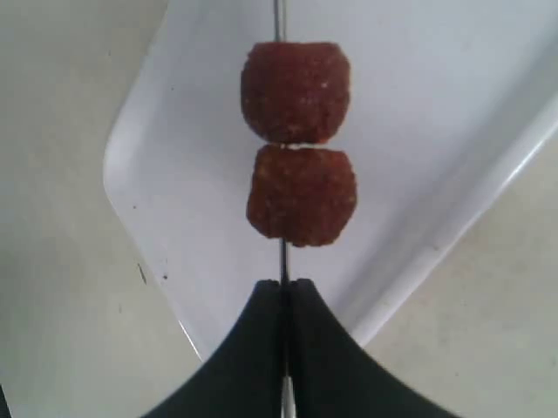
What's the distance between the surface at <82, 79> and the surface at <62, 326>? 178 millimeters
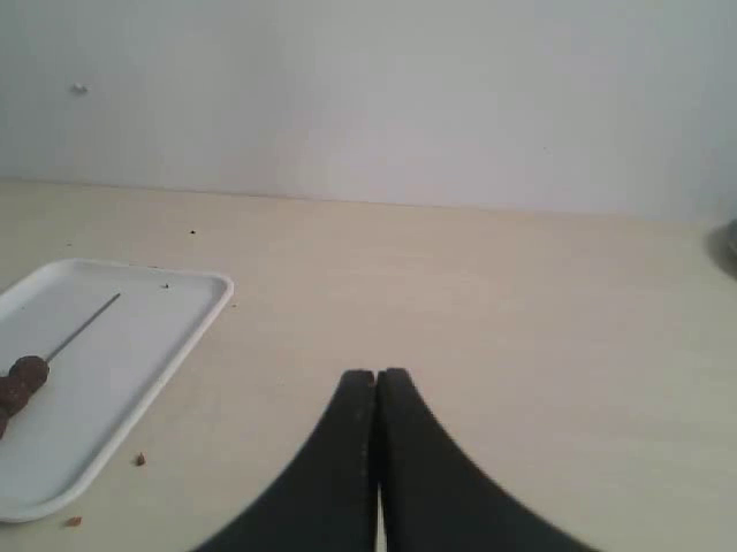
What's the distance between the surface at <644, 171> and the surface at <650, 96>? 84 millimeters
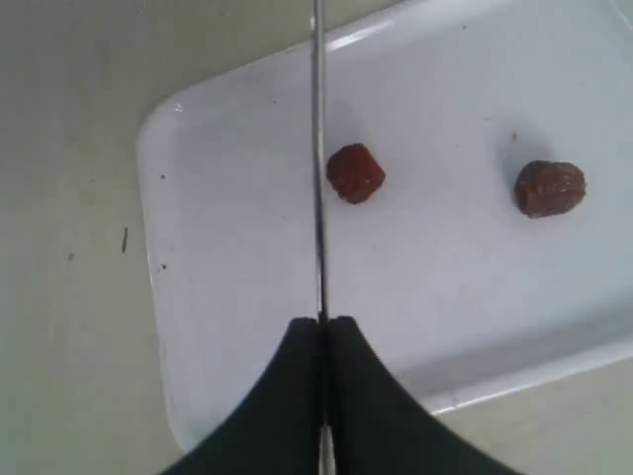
What's the distance between the surface at <253, 51> and the surface at <124, 173>? 101 millimeters
